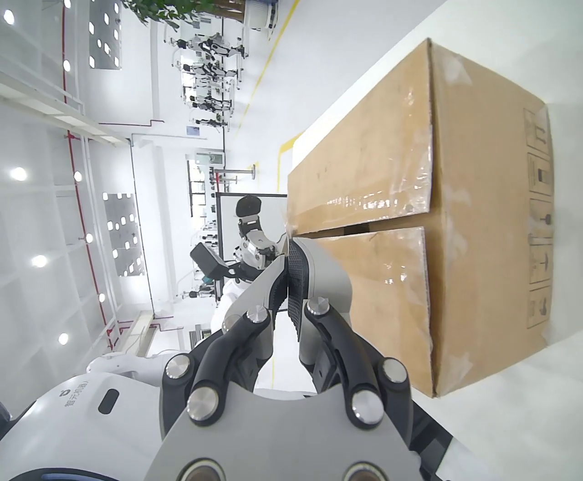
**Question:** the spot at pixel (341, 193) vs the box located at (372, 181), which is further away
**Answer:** the spot at pixel (341, 193)

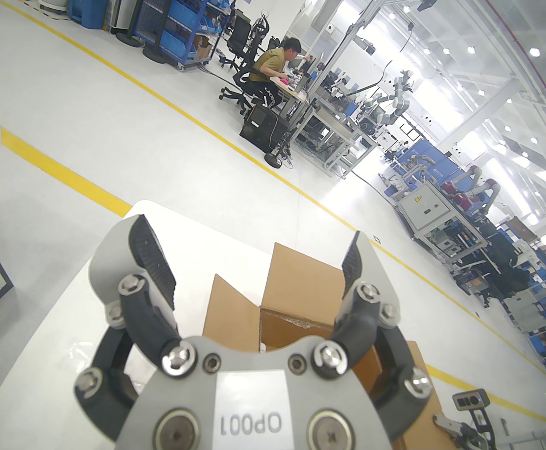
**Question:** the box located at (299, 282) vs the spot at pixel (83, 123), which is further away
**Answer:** the spot at pixel (83, 123)

